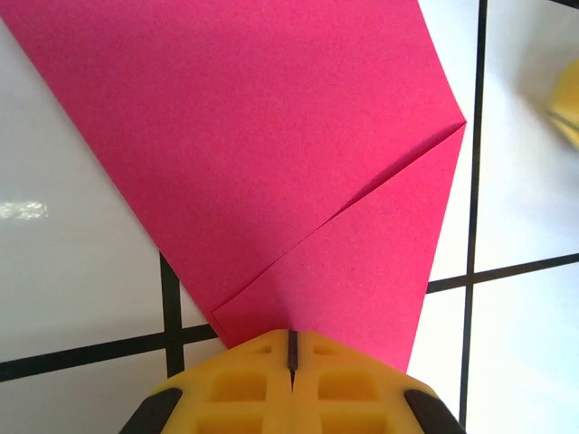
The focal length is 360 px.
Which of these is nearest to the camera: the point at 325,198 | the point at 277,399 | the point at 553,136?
the point at 277,399

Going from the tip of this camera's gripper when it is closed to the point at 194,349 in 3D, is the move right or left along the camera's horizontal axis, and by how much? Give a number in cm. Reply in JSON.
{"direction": "left", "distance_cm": 2.4}

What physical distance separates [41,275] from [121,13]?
0.055m

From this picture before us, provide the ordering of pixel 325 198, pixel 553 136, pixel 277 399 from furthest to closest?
pixel 553 136, pixel 325 198, pixel 277 399

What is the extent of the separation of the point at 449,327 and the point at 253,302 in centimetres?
7.5

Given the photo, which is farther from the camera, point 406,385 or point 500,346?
point 500,346

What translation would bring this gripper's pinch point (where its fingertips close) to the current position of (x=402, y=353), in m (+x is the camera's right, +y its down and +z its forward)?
(0.035, 0.008, 0.019)

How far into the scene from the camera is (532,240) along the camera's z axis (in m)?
0.138

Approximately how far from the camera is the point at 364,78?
9.7 centimetres

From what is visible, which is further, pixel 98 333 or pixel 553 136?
pixel 553 136

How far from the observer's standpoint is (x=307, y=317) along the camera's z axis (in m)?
0.095

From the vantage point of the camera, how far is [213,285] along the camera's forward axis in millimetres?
84

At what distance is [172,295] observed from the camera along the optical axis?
0.082m

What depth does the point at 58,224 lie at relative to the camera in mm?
71

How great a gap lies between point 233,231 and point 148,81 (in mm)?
37

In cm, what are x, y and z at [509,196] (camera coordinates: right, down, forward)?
(8.1, -0.8, 12.9)

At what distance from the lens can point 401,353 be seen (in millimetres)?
112

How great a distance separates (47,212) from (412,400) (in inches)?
3.02

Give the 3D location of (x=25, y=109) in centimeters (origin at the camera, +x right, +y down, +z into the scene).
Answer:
(-4.9, -2.1, 6.7)

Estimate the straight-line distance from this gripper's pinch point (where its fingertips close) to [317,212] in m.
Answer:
0.036

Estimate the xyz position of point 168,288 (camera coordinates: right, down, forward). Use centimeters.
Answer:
(-2.7, 1.6, 8.1)

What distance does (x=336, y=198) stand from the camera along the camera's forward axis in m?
0.096

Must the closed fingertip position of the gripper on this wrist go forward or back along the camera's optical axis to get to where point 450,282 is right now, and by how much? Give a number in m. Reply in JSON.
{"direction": "forward", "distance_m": 0.027}

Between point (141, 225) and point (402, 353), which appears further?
point (402, 353)

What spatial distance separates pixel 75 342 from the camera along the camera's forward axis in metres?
0.074

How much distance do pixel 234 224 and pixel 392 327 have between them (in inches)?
2.35
